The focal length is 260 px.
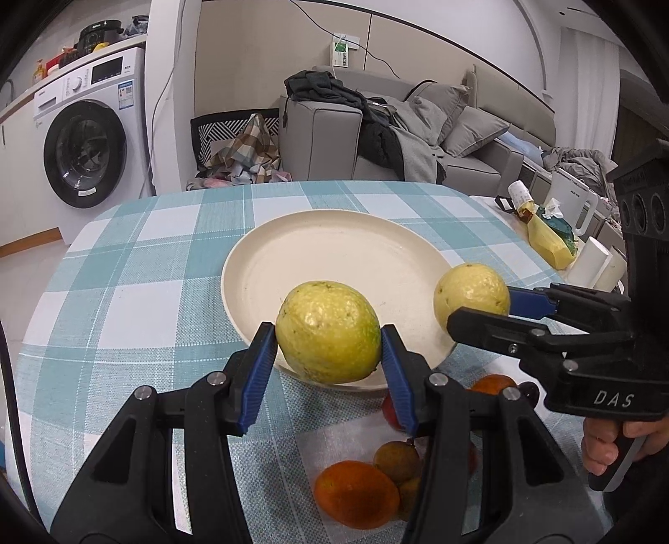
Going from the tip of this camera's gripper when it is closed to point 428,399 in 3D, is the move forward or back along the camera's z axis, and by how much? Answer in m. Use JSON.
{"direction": "back", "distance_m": 0.061}

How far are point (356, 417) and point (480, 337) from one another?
0.287 ft

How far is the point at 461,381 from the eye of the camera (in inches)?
6.22

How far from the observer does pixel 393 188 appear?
424mm

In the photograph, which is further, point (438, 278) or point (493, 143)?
point (493, 143)

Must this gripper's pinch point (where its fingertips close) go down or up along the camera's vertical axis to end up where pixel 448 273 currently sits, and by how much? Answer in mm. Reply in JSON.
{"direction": "up", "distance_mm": 28}

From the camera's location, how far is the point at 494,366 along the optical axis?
167 millimetres

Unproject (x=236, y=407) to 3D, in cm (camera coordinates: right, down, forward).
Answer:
(-2.8, 4.4, 6.6)

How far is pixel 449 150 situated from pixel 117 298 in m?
1.50

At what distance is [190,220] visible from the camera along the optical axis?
284mm

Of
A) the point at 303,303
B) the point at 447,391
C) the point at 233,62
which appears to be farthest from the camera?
the point at 233,62

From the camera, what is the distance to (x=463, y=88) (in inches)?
38.50

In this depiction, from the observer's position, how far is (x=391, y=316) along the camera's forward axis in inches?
7.88

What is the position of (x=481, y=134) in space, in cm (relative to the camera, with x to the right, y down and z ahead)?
(87.8, -72.3, 114.0)

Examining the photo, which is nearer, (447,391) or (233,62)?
(447,391)

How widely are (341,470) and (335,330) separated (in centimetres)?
6.7

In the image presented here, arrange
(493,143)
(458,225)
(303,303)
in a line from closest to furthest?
(303,303), (458,225), (493,143)

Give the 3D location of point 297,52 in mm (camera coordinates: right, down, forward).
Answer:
(-168, -1203, 1117)

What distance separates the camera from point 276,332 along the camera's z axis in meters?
0.11

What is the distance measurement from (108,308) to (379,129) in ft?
3.21

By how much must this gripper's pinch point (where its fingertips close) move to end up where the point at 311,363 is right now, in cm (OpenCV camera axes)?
(-0.6, 0.5, -3.4)

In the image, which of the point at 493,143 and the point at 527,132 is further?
the point at 527,132

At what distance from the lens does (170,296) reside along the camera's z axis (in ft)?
0.63

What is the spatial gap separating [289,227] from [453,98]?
4.378 feet

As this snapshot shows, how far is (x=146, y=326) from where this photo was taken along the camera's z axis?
16.3 cm

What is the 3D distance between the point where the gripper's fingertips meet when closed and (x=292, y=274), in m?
0.10

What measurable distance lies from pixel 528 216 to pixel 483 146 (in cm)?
101.5
